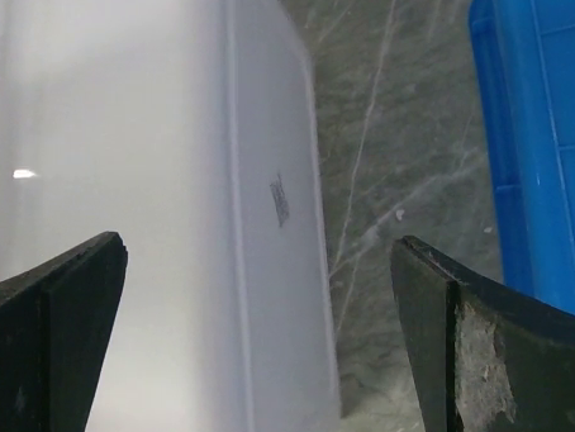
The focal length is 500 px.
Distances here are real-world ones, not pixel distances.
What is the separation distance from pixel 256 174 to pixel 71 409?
19.5 centimetres

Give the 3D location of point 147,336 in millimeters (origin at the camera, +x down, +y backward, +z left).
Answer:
(55, -230, 64)

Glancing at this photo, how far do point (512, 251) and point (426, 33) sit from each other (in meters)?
0.22

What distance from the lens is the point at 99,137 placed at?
25.7cm

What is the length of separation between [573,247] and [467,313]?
225mm

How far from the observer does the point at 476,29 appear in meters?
0.44

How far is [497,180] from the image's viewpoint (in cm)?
41.9

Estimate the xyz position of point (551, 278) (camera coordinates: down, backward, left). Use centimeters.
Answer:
(3.5, -28.8, -15.0)

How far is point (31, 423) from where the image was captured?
0.297ft

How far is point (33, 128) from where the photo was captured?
26.7 centimetres

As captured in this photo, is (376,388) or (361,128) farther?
(361,128)

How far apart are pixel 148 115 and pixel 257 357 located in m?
0.14

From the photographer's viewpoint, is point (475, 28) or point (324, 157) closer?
point (475, 28)

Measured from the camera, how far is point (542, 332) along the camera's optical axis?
0.08m

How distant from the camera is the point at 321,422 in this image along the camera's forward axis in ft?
1.28

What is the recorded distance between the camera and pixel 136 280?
0.772ft

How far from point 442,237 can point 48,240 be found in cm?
32.0

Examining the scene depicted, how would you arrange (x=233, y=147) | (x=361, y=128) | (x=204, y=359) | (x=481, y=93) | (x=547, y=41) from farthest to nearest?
1. (x=361, y=128)
2. (x=481, y=93)
3. (x=547, y=41)
4. (x=233, y=147)
5. (x=204, y=359)

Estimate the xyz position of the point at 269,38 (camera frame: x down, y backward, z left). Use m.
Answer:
(-0.127, -0.347, 0.013)

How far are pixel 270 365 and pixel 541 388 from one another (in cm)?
22.2

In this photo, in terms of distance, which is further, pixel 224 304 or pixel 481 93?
pixel 481 93

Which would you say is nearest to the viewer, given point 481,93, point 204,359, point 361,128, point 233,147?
point 204,359

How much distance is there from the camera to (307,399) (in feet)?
1.16
